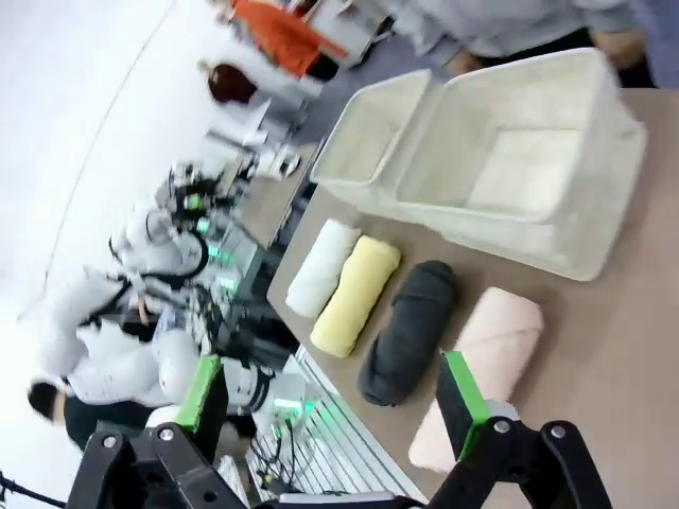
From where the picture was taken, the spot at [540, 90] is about 0.42 m away.
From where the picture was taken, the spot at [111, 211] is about 3.84 m away.
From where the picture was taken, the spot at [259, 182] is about 2.60 m away.
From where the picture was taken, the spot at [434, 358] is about 0.51 m away.
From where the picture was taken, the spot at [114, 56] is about 3.45 m away.
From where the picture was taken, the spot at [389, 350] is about 0.49 m away.
